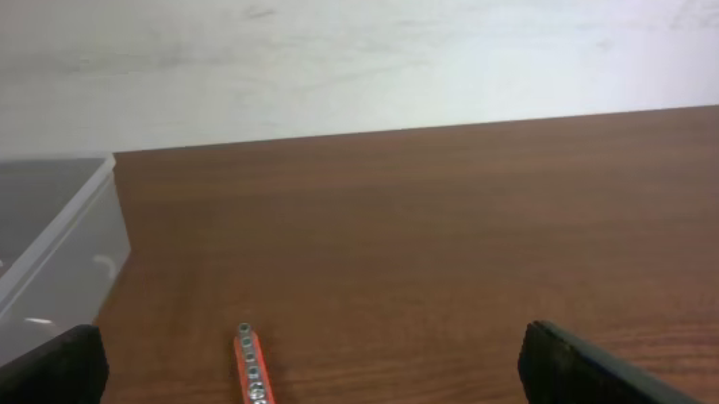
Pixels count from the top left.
The gripper's remaining advance to be level with the container near (x=7, y=238) is 27.9 cm.
To be in line with the container near (x=7, y=238), the fingertips should slide 29.3 cm left.
